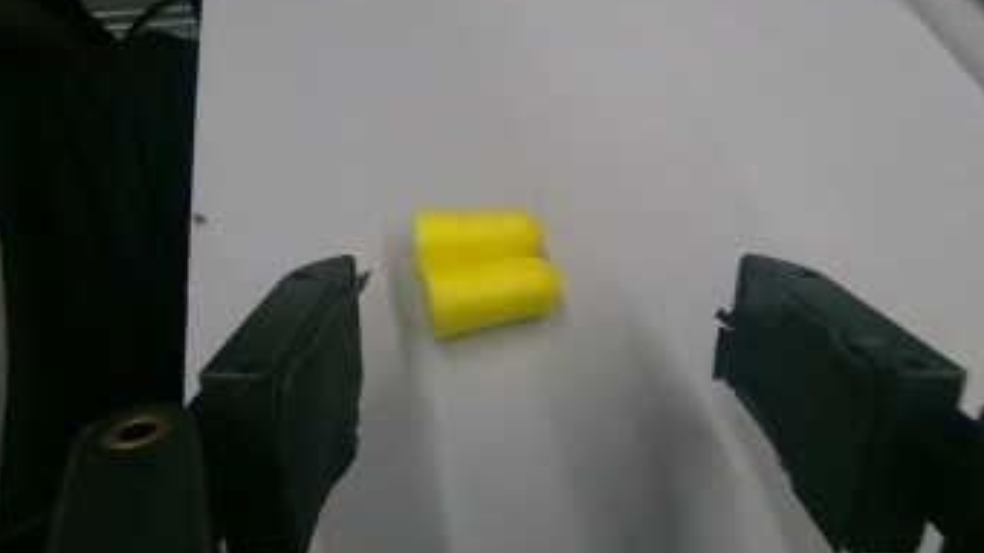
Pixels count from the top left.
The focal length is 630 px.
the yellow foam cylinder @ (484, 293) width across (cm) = 1
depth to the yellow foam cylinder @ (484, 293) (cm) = 11
